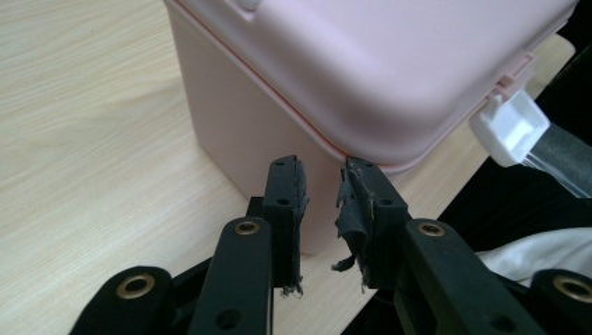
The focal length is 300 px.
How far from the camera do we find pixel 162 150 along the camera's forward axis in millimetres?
242

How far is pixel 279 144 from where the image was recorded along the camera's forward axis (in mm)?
130

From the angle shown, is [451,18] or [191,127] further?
[191,127]

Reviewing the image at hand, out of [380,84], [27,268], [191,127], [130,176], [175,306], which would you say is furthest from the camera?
[191,127]

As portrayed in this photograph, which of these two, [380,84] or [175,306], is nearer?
[175,306]

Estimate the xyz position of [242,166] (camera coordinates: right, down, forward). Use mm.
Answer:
(-35, -1, 199)

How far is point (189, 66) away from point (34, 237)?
0.151 metres

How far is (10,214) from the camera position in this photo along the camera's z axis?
199mm

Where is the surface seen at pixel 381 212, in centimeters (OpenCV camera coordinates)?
(2.1, 1.1, 7.5)

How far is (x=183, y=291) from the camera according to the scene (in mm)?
66

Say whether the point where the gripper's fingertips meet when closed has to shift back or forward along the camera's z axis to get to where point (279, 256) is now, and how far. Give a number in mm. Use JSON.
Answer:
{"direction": "back", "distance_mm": 35}

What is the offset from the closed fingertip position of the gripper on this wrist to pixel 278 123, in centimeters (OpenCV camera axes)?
(-1.7, -2.6, 1.6)

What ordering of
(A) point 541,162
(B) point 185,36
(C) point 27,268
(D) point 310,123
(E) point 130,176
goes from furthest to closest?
(A) point 541,162, (E) point 130,176, (C) point 27,268, (B) point 185,36, (D) point 310,123

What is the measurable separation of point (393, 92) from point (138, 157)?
209mm

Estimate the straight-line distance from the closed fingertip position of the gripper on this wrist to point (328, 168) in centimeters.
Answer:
1.2

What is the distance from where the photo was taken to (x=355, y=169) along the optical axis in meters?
0.088

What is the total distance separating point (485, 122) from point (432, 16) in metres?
0.066

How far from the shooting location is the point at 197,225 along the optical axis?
214 millimetres

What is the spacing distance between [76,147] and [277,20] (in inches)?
8.28

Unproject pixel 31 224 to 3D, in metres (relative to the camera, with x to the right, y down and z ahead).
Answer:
(-0.174, 0.037, 0.198)

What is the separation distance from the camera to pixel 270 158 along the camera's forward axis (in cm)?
15.7

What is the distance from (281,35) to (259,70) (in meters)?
0.020

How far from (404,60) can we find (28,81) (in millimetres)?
311

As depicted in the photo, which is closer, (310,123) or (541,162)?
(310,123)

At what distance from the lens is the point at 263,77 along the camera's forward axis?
0.121 metres

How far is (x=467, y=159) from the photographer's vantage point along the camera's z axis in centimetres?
28.7

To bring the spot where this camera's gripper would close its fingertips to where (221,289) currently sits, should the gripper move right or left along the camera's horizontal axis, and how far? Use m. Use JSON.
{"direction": "left", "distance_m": 0.023}
